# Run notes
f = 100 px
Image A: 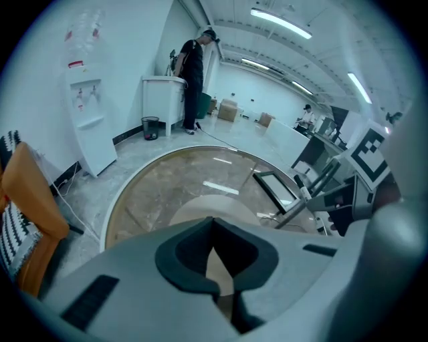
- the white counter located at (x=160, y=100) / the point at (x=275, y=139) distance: 2.99 m
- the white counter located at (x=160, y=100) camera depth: 1.06 m
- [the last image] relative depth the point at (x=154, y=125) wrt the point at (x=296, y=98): -2.57 m
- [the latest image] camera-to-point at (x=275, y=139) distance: 2.66 m
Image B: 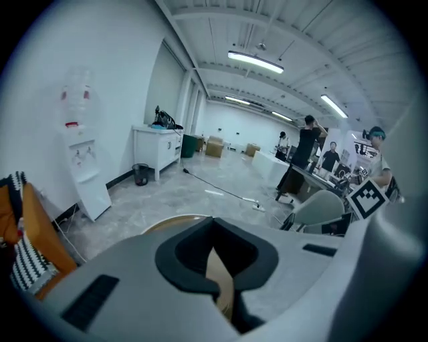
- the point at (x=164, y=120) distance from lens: 1.48 m
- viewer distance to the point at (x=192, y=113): 3.73 m
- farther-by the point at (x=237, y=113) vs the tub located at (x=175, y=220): 4.46 m
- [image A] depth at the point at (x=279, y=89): 3.76 m
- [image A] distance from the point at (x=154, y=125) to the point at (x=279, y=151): 2.51 m
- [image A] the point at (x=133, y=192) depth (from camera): 0.20 m
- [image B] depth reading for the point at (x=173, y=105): 2.39 m
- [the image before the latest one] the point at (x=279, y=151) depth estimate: 2.10 m
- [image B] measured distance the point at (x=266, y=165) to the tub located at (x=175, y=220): 2.90 m
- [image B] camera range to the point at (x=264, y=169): 2.81 m
